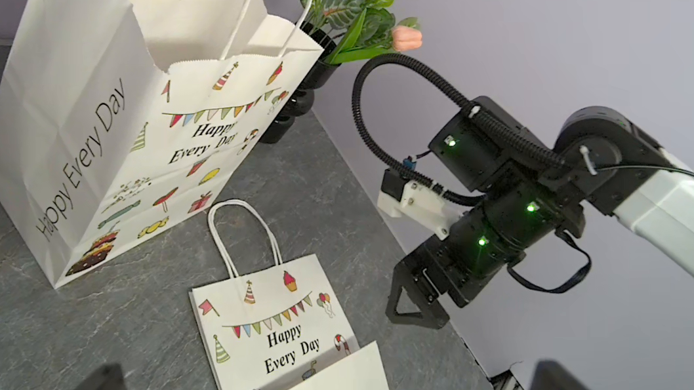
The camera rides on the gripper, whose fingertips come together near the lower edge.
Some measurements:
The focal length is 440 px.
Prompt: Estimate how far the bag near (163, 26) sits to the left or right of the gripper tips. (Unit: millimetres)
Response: left 157 millimeters

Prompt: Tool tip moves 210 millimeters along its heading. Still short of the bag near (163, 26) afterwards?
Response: yes

